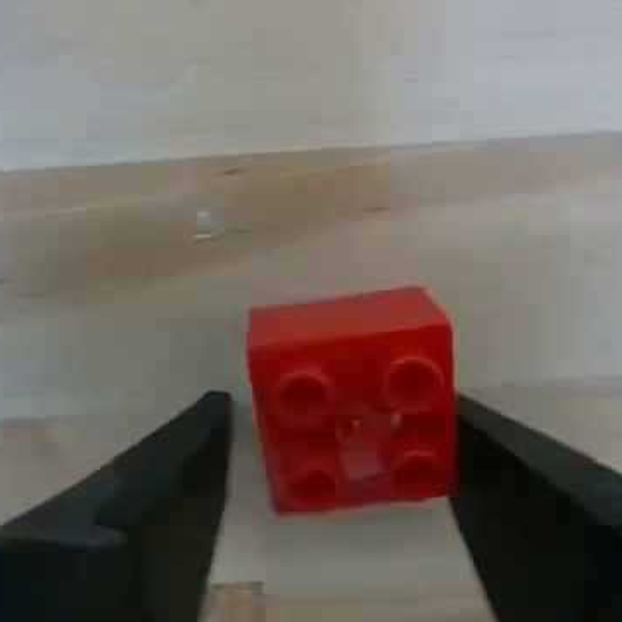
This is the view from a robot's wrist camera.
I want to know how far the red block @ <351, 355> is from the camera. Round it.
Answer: 8cm
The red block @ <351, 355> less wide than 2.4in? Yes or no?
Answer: Yes
